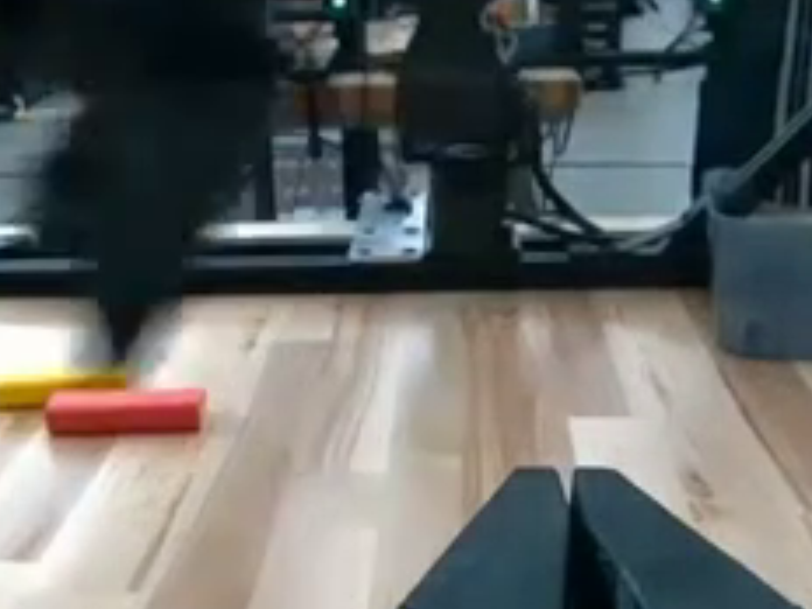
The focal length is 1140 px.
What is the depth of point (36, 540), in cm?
46.2
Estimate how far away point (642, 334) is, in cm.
67.0
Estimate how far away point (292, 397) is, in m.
0.596
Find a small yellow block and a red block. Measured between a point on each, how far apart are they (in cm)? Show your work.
Small yellow block: at (15, 390), depth ~ 58.1 cm
Red block: at (85, 411), depth ~ 55.4 cm
Gap across the image ~ 4.6 cm
Depth gap = 58.1 - 55.4 = 2.7 cm
Total distance = sqrt(gap across the image**2 + depth gap**2) = sqrt(4.6**2 + 2.7**2) = 5.3 cm
